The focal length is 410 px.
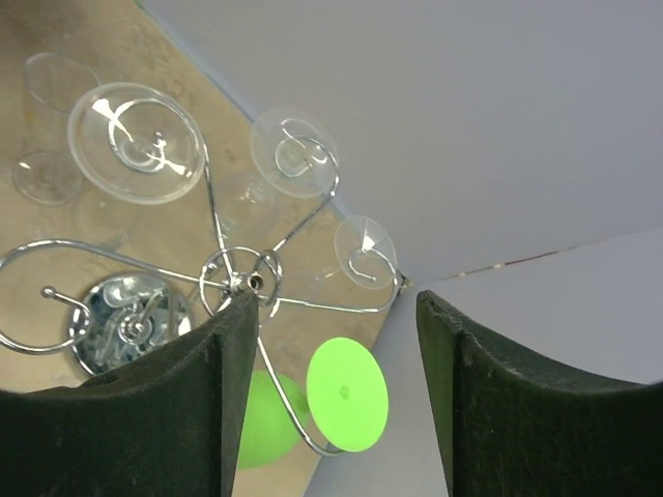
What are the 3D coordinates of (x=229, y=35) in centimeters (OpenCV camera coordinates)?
(-16.4, -32.9, 60.7)

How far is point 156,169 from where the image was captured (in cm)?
23.3

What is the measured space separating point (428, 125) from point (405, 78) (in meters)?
0.07

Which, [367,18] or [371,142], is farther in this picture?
[371,142]

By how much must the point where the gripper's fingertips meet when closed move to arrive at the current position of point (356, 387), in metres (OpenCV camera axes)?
(0.014, 0.079, 0.137)

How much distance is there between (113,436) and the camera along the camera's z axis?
0.06 meters

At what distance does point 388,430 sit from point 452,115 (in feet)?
1.53

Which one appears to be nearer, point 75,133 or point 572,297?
point 75,133

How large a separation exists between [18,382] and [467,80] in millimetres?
623

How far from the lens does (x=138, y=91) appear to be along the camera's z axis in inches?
9.04

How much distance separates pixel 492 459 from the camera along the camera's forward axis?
0.255ft

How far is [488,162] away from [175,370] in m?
0.58

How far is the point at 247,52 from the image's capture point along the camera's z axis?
0.61 meters

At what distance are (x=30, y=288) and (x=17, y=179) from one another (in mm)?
130

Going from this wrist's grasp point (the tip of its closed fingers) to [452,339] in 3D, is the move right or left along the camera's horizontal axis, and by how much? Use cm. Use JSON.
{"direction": "right", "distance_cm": 3.0}

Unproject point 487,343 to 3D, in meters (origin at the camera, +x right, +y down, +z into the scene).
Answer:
(0.034, 0.021, 0.094)

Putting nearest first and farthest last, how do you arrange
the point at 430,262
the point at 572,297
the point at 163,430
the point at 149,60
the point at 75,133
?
1. the point at 163,430
2. the point at 75,133
3. the point at 572,297
4. the point at 149,60
5. the point at 430,262

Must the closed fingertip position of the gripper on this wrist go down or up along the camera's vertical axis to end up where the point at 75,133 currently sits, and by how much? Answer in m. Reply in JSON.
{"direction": "up", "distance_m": 0.077}

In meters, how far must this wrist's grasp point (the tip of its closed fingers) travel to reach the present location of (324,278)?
0.56

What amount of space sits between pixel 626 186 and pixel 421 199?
11.22 inches

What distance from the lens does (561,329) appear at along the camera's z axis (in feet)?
1.76

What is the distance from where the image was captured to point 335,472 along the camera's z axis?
0.62 meters

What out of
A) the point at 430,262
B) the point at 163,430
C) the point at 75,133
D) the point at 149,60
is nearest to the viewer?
the point at 163,430

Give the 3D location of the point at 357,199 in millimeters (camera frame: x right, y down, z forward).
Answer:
(36, -100, 745)

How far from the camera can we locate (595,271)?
22.12 inches

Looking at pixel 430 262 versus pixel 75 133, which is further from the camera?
pixel 430 262

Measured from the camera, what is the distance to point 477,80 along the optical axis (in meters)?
0.51
